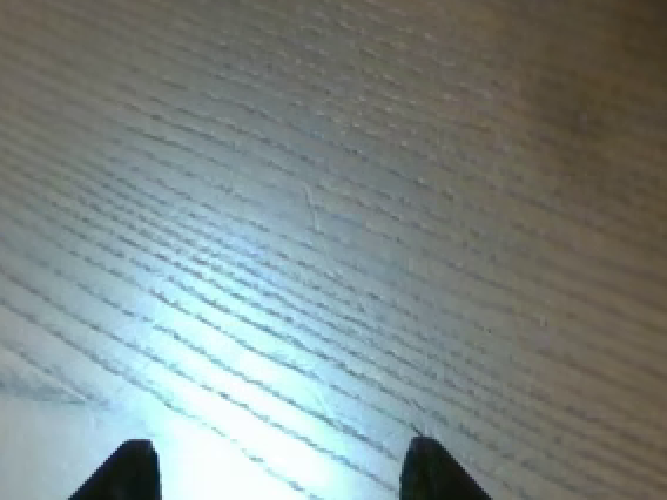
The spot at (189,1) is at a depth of 19.3 cm.
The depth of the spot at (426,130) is 18.7 cm.
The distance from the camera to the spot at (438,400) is 20.1 cm.
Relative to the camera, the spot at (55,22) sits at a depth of 20.2 cm.
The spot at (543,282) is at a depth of 18.9 cm.
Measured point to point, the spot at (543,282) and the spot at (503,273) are 1.0 cm apart.
